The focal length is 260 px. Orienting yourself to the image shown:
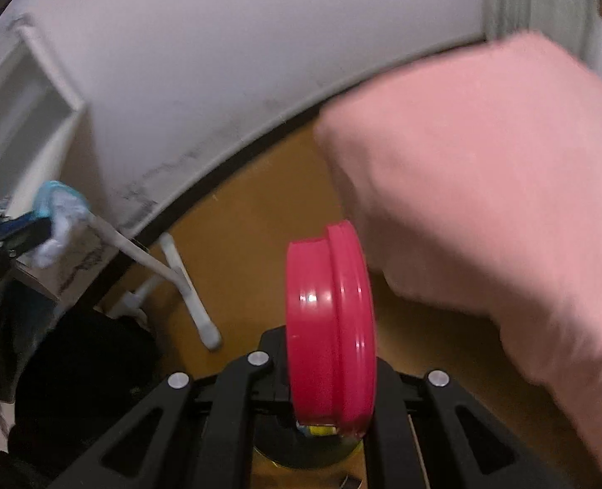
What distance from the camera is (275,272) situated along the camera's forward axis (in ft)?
2.623

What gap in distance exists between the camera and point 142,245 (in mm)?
964

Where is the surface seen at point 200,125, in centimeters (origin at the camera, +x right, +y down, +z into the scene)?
(-36.6, -43.0, 81.4)

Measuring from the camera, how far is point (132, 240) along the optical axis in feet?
3.010

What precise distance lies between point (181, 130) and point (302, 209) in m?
0.528

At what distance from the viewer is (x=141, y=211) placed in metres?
0.882

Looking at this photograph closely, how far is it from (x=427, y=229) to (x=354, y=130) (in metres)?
0.215

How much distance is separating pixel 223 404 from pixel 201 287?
2.763 feet

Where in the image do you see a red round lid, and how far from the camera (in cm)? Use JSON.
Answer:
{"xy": [330, 332], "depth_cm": 6.3}

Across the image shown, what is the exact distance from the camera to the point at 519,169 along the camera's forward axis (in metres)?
0.274

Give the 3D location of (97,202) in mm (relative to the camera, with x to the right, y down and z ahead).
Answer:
(-750, -156, 718)

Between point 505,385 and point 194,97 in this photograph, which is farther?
point 194,97

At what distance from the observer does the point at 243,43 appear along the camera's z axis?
2.182 feet

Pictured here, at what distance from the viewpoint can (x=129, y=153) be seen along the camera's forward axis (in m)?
0.700

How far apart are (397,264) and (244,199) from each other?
0.712m

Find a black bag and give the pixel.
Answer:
(76, 369)

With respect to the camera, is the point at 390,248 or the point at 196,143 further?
the point at 196,143

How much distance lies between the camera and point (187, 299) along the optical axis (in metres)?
0.796
